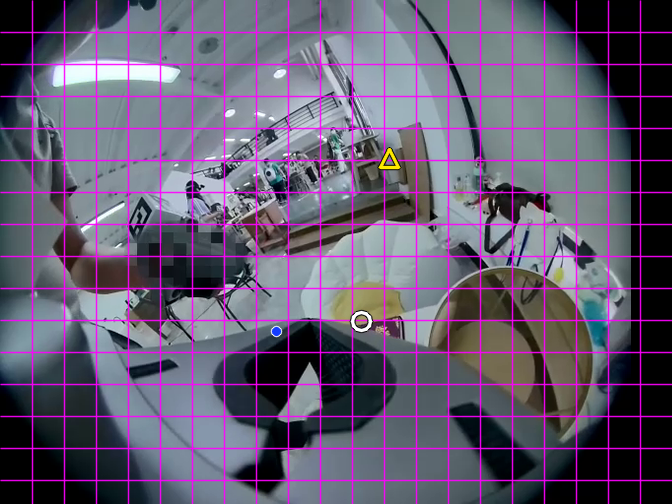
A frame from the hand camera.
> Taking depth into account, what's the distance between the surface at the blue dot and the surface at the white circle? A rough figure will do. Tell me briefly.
The distance is about 76 centimetres.
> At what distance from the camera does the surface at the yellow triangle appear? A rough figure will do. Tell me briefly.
Depth: 190 centimetres.
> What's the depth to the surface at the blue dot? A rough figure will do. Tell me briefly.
9 centimetres, roughly.
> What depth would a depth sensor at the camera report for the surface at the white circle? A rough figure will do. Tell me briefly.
Maybe 71 centimetres.
